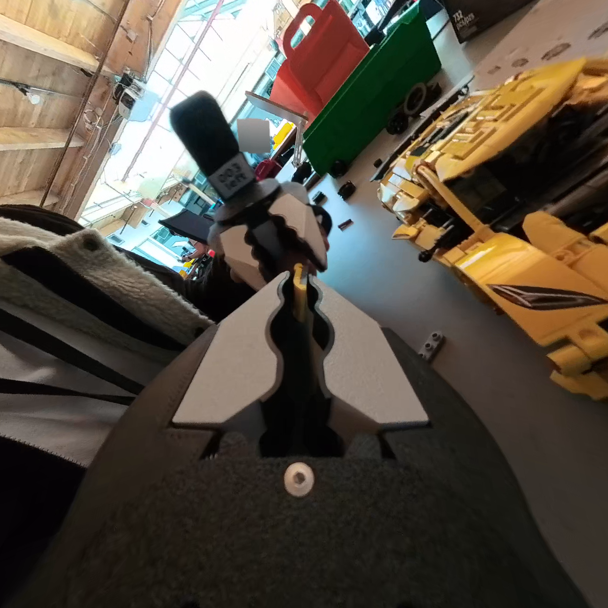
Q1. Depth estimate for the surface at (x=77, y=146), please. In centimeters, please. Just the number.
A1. 403.8

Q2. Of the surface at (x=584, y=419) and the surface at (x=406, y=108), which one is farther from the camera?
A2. surface at (x=406, y=108)

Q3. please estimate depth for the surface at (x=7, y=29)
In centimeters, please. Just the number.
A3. 239.5

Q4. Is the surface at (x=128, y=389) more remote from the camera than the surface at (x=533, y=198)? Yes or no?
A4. yes

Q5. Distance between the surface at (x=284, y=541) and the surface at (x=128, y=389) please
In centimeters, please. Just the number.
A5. 29.2

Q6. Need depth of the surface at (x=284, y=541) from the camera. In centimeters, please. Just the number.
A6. 4.2

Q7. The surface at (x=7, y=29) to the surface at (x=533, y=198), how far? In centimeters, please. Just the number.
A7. 446.7

